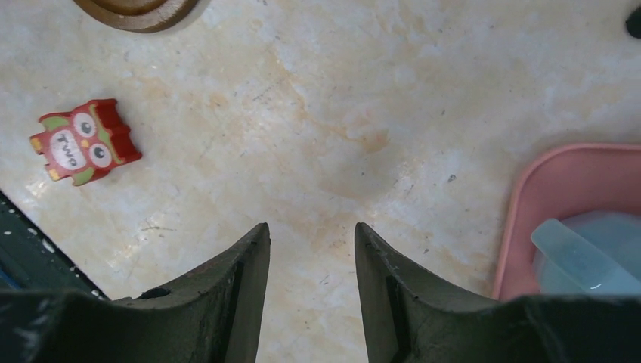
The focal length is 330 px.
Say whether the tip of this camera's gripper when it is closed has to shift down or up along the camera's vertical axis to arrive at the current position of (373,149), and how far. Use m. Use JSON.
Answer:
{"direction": "up", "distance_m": 0.044}

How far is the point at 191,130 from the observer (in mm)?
237

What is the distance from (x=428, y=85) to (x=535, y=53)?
0.06 m

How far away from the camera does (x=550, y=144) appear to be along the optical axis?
203 mm

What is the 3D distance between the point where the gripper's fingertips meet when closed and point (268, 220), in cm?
10.7

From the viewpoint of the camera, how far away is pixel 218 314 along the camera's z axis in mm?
67

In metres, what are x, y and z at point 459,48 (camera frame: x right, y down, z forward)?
(0.084, -0.082, 0.195)

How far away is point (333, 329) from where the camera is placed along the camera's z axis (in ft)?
0.89

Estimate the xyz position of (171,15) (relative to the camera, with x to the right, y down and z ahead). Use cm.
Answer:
(-9.6, -10.8, 20.8)

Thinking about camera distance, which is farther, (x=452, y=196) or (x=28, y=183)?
(x=28, y=183)

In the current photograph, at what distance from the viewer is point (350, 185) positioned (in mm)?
231

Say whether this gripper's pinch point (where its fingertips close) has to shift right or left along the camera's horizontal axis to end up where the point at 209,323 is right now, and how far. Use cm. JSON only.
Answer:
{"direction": "left", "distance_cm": 1.7}

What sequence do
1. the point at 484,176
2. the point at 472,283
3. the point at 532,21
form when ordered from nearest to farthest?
the point at 532,21 < the point at 484,176 < the point at 472,283

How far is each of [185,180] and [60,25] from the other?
0.14 meters

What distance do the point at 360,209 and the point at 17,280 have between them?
1.089 ft

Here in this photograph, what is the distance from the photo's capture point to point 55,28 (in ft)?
0.76

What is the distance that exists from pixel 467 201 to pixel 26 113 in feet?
1.12

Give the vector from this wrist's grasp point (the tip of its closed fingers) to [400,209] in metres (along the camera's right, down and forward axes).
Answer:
(0.060, -0.003, 0.082)

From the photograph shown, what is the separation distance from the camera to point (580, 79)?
19.0cm

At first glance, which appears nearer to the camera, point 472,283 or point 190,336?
point 190,336

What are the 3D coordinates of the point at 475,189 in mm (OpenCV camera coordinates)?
(104, 4, 218)

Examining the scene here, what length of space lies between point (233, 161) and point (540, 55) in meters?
0.21

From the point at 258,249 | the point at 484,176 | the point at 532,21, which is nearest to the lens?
the point at 258,249

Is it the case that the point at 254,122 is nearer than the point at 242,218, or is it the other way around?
the point at 254,122

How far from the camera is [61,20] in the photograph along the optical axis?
228 mm

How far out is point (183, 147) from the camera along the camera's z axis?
9.54 inches

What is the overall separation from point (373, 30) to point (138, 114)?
6.98 inches
